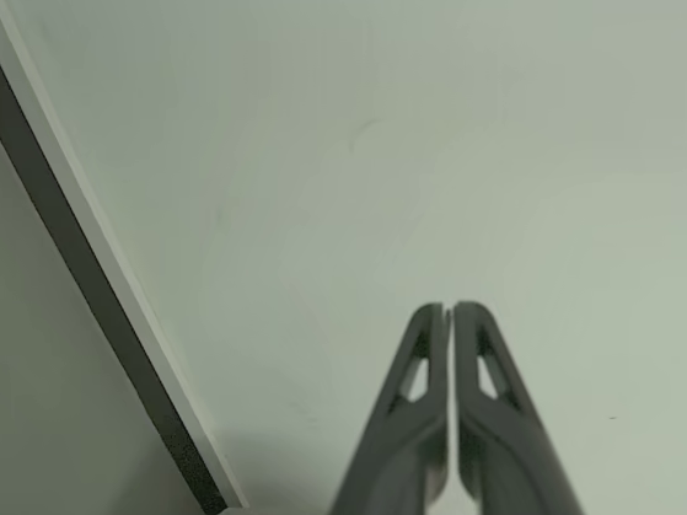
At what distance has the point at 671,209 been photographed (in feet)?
1.804

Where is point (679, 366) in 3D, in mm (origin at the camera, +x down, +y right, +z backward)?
(126, 385, -637)

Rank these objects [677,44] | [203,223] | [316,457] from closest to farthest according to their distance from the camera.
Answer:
[677,44]
[203,223]
[316,457]

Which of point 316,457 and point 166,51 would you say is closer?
point 166,51

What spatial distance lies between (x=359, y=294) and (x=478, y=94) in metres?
0.257

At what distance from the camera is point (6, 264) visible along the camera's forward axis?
651mm

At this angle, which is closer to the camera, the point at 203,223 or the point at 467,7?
the point at 467,7

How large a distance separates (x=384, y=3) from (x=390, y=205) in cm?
19.2

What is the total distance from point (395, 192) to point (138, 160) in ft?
0.863

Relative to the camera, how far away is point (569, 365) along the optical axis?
2.188 ft

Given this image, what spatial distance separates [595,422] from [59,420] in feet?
2.022

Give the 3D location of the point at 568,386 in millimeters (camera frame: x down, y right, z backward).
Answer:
(155, 268, -684)

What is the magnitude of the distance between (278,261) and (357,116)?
19.0 cm

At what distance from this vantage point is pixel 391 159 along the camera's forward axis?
587mm

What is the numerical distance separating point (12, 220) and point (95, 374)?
20.0 cm

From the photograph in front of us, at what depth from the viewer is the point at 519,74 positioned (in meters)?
0.521

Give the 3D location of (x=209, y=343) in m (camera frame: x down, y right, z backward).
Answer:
(0.105, -0.160, -0.757)

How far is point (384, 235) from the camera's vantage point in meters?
0.631

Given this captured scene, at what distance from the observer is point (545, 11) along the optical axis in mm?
491

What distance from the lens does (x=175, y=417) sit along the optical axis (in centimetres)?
82.5

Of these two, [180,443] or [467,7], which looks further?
[180,443]

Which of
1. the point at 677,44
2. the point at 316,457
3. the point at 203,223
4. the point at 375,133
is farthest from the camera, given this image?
the point at 316,457

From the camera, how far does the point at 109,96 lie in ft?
2.023
